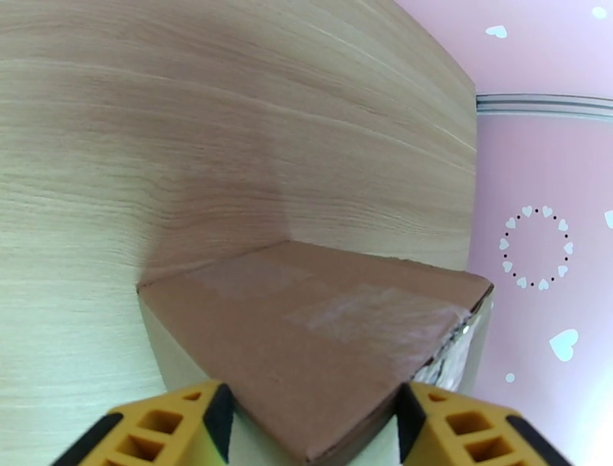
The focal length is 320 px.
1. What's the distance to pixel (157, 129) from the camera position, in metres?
0.174 m
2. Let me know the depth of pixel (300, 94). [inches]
9.7 in
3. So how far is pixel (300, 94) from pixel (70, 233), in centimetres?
20.1 cm
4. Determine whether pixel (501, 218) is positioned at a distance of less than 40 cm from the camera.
no
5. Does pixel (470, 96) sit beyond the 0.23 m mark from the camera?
yes
